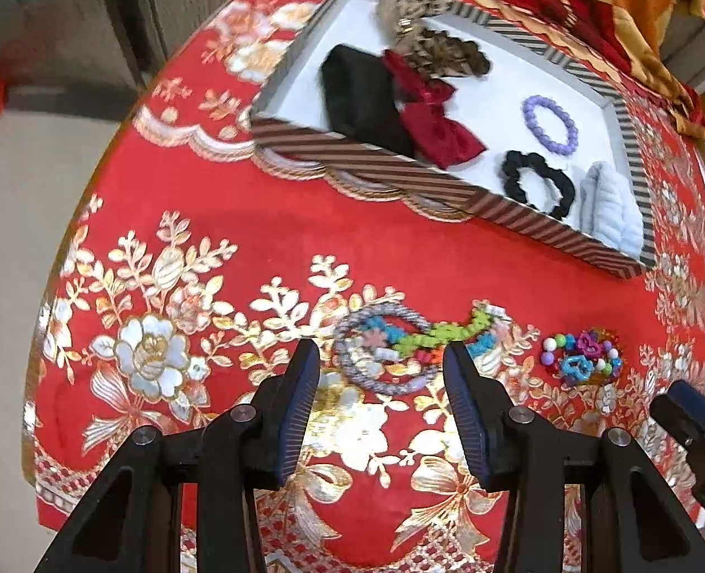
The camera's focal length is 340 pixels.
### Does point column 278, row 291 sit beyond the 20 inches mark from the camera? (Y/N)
N.

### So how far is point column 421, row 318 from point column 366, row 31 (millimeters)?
258 millimeters.

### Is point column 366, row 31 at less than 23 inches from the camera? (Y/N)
Y.

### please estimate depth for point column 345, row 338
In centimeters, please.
19.3 centimeters.

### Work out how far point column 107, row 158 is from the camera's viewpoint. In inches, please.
7.2 inches.

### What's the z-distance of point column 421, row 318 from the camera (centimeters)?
19.5 centimeters.

